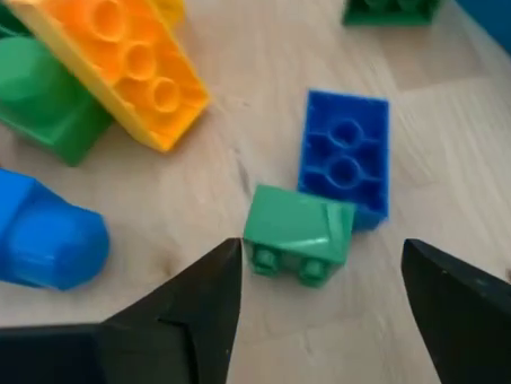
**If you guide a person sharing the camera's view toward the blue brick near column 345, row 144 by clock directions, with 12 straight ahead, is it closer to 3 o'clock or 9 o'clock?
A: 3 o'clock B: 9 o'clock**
A: 3 o'clock

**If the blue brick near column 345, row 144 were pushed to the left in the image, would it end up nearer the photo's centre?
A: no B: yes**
B: yes

